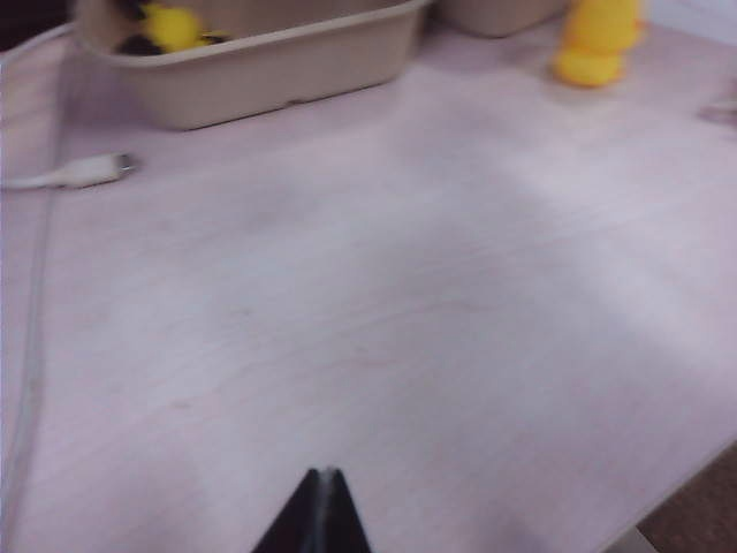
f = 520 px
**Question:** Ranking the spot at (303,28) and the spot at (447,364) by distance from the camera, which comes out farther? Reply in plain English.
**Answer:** The spot at (303,28) lies farther out.

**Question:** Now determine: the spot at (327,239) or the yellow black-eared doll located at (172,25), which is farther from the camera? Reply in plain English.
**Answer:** Farther: the yellow black-eared doll located at (172,25)

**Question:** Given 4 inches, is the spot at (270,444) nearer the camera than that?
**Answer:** Nope

